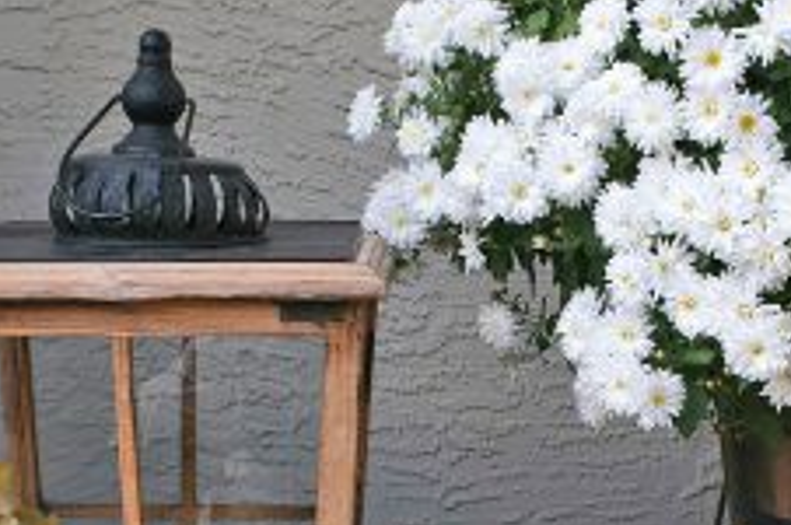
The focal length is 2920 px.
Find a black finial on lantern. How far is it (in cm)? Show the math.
Position in the image: (155, 169)
Edge pixels: (99, 113), (222, 243)
Size in pixels = √((222 - 99)² + (243 - 113)²) = 179 px
Actual size ≈ 11.0 cm
Distance from the camera = focal length × actual size / size in pixels = 2920 × 11.0 / 179 = 179.4 cm
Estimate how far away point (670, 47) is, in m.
1.77
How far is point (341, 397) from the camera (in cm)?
173.4
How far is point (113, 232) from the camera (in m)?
1.80
